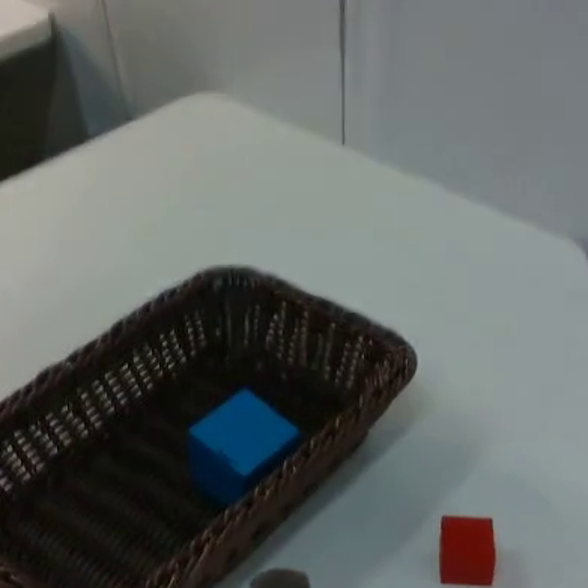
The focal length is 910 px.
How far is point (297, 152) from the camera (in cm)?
92.9
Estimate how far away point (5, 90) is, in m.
1.339
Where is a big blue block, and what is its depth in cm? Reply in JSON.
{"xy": [238, 442], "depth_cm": 54.2}
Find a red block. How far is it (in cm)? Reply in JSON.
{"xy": [468, 548], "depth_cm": 52.0}
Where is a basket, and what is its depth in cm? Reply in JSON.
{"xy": [63, 497], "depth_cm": 59.2}
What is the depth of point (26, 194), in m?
0.898
